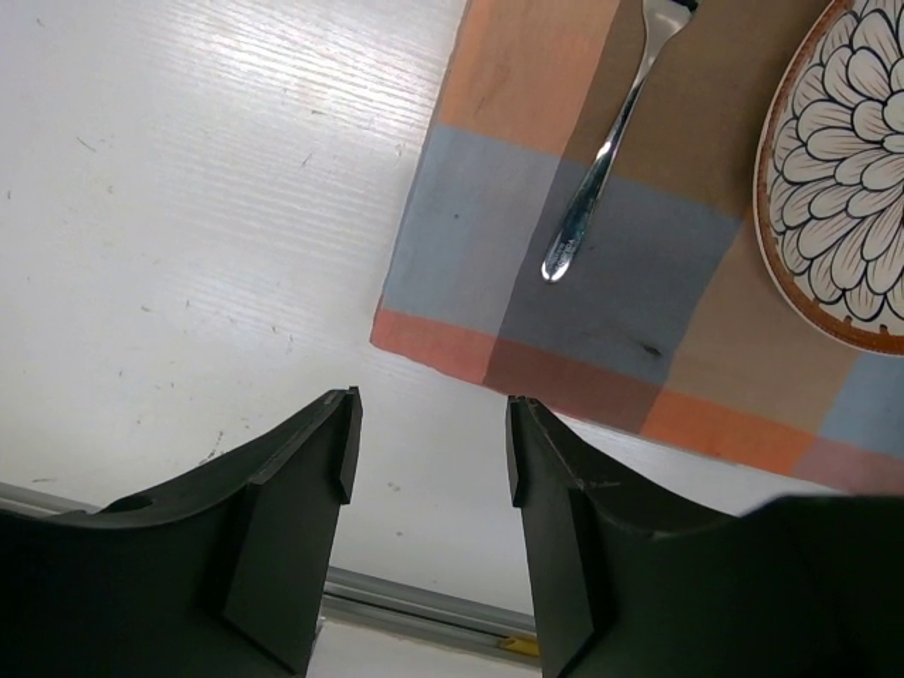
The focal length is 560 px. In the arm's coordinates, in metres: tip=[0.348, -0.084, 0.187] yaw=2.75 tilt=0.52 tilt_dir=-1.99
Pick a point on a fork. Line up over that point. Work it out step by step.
Fork: at (601, 163)
Spot straight below the gripper: (439, 266)
Gap right in the image ≈ 0.083 m
Gap up in the image ≈ 0.055 m
Image right, in the arm's axes = (cos(yaw), sin(yaw)) = (cos(2.75), sin(2.75)) = (-0.924, 0.382)
Image up, in the arm's axes = (-sin(yaw), cos(yaw)) = (-0.382, -0.924)
Move = gap right · image right + gap up · image up = 0.083 · (-0.924, 0.382) + 0.055 · (-0.382, -0.924) = (-0.098, -0.019) m
New position = tip + move = (0.348, -0.084) + (-0.098, -0.019) = (0.250, -0.103) m
Length of the move = √((-0.098)² + (-0.019)²) = 0.100 m
Lined up before the move (within 0.02 m)? 0.100 ≥ 0.02, so no
